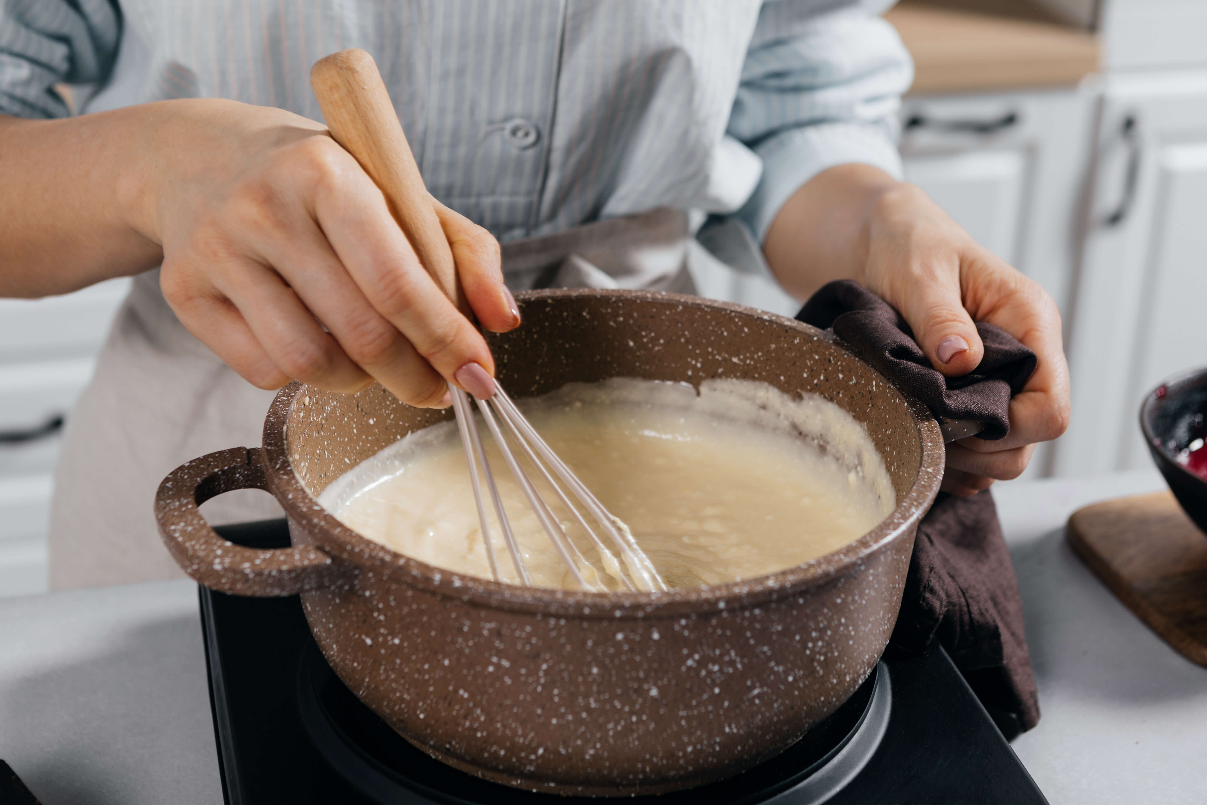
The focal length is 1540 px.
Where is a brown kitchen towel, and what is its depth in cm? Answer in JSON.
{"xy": [952, 526], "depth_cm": 68.9}
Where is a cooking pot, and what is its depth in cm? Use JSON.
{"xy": [578, 646], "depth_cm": 49.6}
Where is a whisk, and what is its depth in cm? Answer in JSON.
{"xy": [430, 244], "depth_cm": 57.6}
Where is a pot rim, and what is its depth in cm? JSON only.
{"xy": [611, 602], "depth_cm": 48.7}
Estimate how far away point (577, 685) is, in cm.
50.5
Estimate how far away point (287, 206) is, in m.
0.56
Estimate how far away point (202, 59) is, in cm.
78.7
